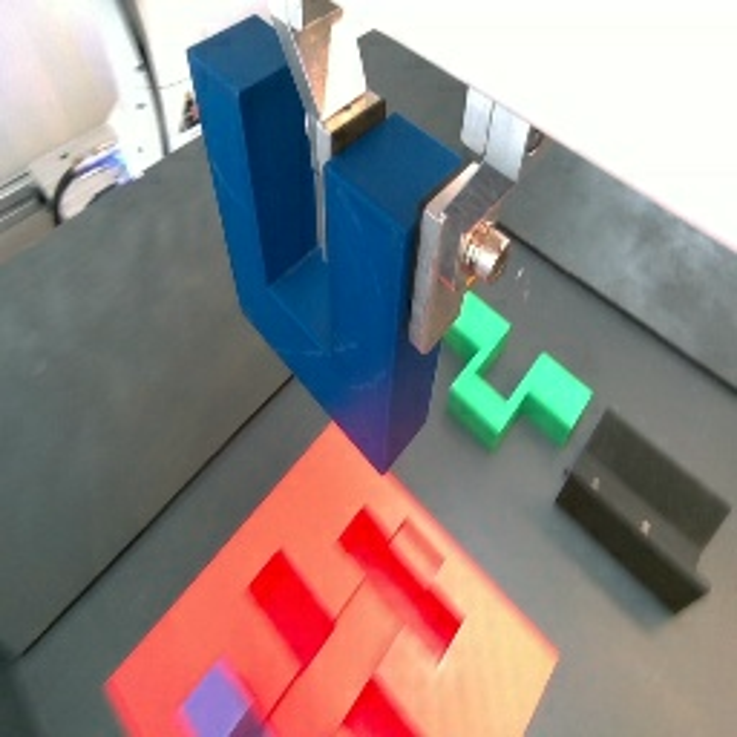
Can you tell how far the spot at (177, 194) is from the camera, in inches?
about 16.9in
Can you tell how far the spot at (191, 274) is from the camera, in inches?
about 17.3in
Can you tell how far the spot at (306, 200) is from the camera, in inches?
about 7.6in
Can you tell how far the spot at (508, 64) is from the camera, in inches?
about 2.9in
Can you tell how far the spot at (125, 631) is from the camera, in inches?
about 15.1in
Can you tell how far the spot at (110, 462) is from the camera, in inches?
about 15.8in
